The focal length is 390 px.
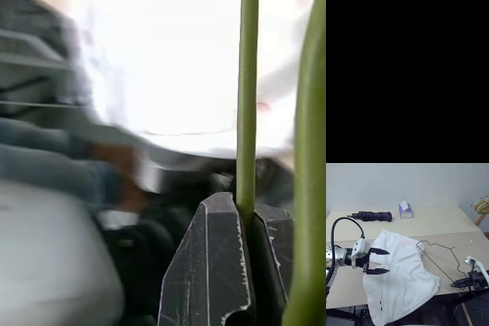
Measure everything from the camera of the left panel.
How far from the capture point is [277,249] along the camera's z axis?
0.212 feet

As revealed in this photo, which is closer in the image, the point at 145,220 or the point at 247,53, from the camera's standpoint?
the point at 247,53

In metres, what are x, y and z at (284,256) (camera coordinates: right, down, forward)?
(0.021, 0.016, 0.063)

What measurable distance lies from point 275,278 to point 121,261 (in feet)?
0.865

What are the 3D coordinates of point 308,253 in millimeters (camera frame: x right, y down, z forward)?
(20, 12, 50)

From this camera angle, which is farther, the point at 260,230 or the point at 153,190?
the point at 153,190

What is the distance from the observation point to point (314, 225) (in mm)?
49

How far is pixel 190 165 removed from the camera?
435mm

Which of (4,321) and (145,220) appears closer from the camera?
(4,321)

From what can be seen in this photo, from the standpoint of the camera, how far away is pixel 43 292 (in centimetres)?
22.9

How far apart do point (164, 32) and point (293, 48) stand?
0.104 metres

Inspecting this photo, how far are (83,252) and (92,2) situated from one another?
0.643 feet

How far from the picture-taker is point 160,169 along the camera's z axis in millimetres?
440

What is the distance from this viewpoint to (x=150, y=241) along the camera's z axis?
0.332 m

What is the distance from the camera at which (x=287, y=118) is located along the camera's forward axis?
16.9 cm

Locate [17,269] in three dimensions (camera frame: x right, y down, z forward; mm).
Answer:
(-84, 62, 234)

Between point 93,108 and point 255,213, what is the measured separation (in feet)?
0.892

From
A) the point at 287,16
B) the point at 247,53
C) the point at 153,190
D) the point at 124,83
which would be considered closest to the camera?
the point at 247,53

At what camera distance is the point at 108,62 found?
0.308 meters

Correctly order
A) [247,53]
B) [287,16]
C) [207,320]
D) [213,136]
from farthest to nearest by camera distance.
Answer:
[213,136], [287,16], [247,53], [207,320]

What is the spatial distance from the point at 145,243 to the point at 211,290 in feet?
0.901

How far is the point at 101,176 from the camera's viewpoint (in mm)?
969

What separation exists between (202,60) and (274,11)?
0.180 feet
